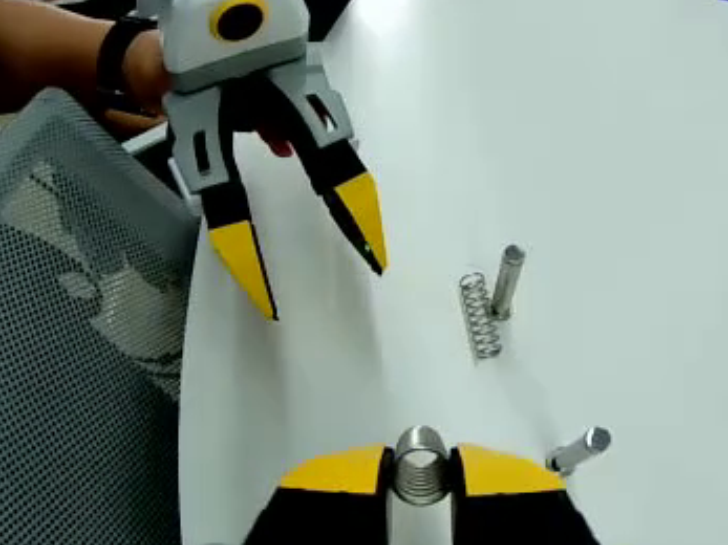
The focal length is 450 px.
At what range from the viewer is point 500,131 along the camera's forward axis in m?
0.352

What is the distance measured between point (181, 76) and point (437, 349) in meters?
0.202

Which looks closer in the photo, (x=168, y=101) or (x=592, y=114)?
(x=168, y=101)

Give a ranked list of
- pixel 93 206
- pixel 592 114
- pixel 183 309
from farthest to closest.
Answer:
pixel 592 114, pixel 183 309, pixel 93 206

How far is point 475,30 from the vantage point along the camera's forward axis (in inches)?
18.52

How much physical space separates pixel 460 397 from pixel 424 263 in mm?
93

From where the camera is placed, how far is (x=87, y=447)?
20.7cm

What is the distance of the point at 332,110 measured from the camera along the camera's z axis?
21.9 cm

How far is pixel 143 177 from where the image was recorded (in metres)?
0.296

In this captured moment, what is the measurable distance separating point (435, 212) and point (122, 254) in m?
0.224

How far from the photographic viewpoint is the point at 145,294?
0.288 metres

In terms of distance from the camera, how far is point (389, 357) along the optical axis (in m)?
0.251

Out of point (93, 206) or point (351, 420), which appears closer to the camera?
point (351, 420)

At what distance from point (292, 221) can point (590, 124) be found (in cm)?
27.6

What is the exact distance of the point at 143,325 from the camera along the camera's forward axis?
11.00 inches

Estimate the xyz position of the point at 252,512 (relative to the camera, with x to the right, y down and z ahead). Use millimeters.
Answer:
(-62, 127, 207)

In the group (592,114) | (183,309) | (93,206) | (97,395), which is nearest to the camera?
(97,395)

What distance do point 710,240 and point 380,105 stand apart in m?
0.310

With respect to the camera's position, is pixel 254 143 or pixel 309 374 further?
pixel 254 143

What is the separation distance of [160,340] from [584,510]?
0.931 feet

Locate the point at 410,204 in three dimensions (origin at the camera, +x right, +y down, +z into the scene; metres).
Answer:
(0.033, -0.049, 0.315)

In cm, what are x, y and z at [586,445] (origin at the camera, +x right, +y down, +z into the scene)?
(8.8, 7.3, 15.5)

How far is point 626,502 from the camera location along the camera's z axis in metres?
0.182
